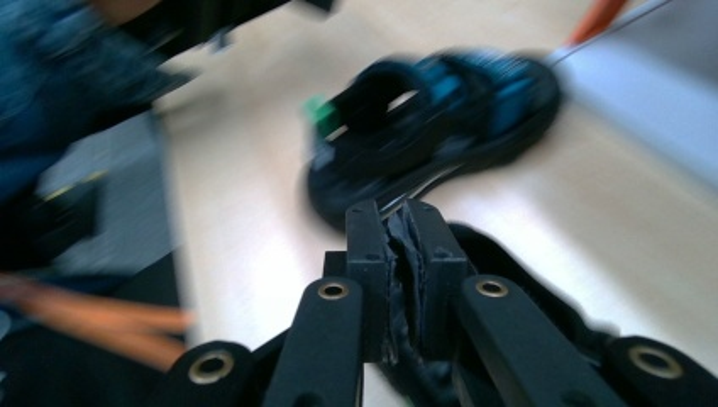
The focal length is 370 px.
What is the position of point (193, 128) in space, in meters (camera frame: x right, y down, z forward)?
(-0.160, -0.075, 0.359)

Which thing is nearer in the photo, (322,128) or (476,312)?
(476,312)

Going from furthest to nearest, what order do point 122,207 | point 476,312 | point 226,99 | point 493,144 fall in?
point 122,207
point 226,99
point 493,144
point 476,312

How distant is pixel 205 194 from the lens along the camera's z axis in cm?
30.3

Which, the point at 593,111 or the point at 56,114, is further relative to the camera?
the point at 56,114

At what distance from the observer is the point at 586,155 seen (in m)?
0.24

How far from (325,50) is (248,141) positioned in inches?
5.33

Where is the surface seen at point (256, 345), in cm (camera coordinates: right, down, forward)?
(-6.0, 8.4, 21.9)

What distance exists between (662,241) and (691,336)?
5.0cm

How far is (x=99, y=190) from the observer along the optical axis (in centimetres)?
141.6

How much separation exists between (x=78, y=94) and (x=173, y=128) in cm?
8.3

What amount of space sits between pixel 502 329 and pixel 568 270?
0.17 m

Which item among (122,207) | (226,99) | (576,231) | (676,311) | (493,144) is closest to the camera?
(676,311)

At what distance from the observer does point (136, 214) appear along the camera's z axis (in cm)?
129.0

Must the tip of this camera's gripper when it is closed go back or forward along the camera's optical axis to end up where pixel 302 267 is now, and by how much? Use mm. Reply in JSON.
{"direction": "forward", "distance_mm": 130}

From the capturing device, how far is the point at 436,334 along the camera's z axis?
81 millimetres

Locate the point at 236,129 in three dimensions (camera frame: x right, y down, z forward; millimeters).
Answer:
(-113, -70, 343)

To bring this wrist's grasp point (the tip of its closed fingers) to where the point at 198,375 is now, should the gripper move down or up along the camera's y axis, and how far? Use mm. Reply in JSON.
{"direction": "down", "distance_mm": 17}

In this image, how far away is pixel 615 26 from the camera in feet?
0.94

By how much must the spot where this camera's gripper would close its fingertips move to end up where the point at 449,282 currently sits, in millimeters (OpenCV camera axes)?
(10, 8, -35)

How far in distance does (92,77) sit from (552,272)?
1.177ft

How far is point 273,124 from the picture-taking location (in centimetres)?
33.3

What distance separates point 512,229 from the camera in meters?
0.22

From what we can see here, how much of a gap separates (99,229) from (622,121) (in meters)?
1.52

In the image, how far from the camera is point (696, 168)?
0.686 ft

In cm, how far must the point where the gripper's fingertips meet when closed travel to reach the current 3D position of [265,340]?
14.5

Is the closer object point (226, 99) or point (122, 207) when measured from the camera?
point (226, 99)
